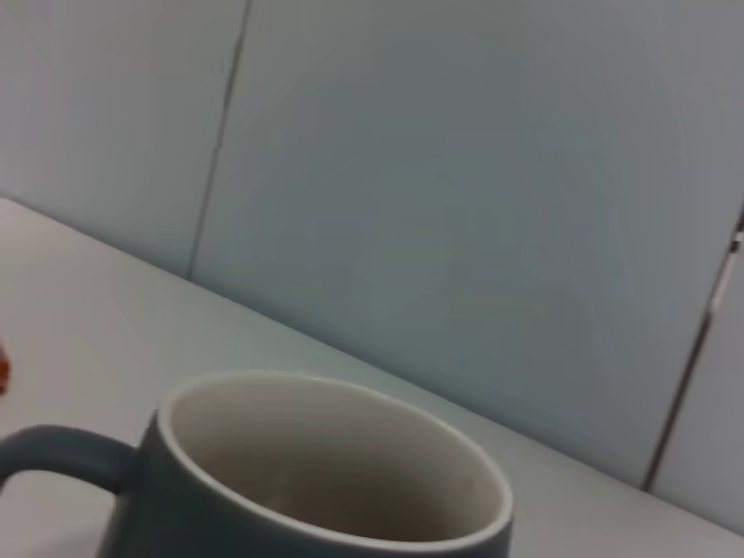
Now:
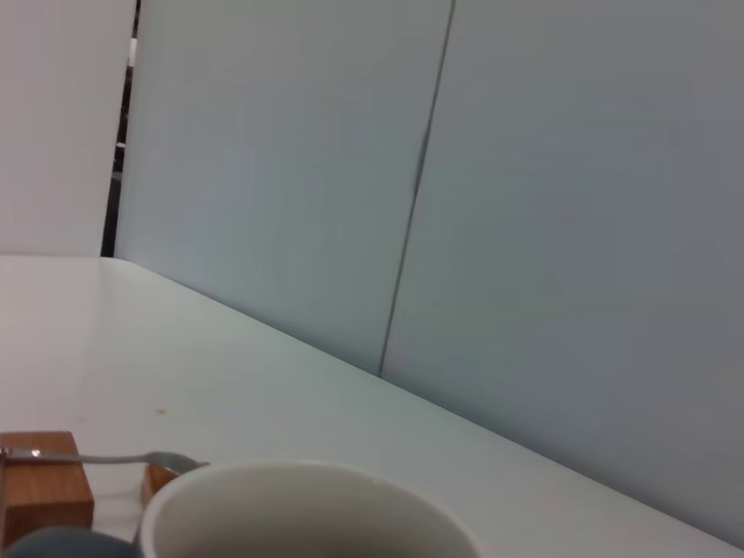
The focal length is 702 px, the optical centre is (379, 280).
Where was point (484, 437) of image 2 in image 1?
[279, 330]
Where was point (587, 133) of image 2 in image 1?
[380, 57]
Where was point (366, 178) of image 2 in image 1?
[182, 87]
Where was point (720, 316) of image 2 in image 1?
[476, 223]
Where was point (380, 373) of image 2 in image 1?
[189, 273]
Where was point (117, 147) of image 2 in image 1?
out of view
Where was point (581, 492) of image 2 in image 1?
[356, 372]
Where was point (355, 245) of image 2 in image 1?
[169, 153]
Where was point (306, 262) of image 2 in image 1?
[120, 168]
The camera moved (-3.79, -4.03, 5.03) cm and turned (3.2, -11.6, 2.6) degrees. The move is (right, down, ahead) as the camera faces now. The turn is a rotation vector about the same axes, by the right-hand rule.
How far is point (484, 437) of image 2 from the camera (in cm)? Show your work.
In image 1: (279, 330)
Lens distortion: small
Without the rotation = (279, 330) rotated by (-3.2, 11.6, -2.6) degrees = (425, 370)
Disparity in y = 370 - 437 = -67 px
Pixels from centre = 370 - 280 = 90 px
Depth = (focal length * move down - pixels from centre * move ahead) / disparity = (702 * (-4.03) - 90 * 5.03) / (-67) = (-2829.06 - 452.7) / (-67) = -3281.76 / (-67) = 49.0 cm
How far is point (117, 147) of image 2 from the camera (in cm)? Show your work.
In image 1: out of view, so can't triangulate
Depth ≈ 78.4 cm
